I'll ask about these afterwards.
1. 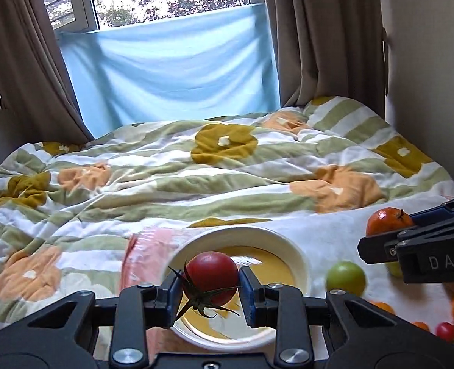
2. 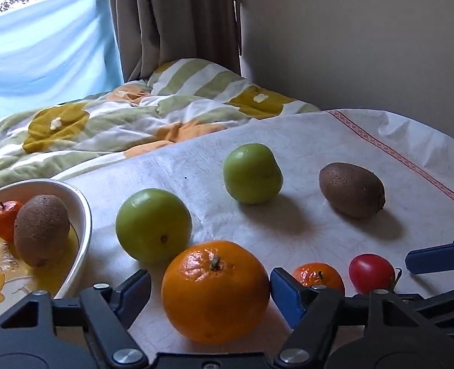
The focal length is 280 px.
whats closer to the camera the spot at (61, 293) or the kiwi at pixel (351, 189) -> the spot at (61, 293)
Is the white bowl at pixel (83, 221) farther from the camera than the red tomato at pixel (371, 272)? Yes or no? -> yes
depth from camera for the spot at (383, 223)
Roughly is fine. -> roughly 0.23 m
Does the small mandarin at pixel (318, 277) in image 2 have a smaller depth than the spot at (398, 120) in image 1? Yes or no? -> yes
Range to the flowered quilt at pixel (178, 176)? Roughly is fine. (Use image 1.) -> roughly 0.95 m
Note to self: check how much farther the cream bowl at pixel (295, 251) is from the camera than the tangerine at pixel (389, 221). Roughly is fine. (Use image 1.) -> roughly 0.21 m
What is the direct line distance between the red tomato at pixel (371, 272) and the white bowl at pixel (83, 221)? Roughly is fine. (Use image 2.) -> roughly 0.21 m
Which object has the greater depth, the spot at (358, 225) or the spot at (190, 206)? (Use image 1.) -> the spot at (190, 206)
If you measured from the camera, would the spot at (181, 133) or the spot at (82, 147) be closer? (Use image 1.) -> the spot at (181, 133)
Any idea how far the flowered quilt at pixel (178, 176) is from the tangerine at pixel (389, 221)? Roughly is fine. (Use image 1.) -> roughly 0.84 m
